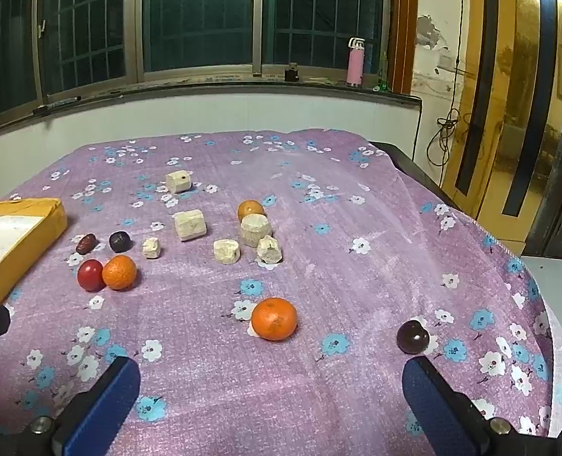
The z-distance from the camera to the empty yellow tray located at (21, 206) is 14.3 inches.
The depth of the date located at (86, 243) is 12.3 inches.
The image puts the spot at (11, 211) at a depth of 14.4 inches.
Checking the red tomato located at (89, 274) against the spot at (75, 385), the one with less depth is the spot at (75, 385).
The straight-line distance between the red tomato located at (89, 274) and the date located at (86, 243) is 3.2 inches.
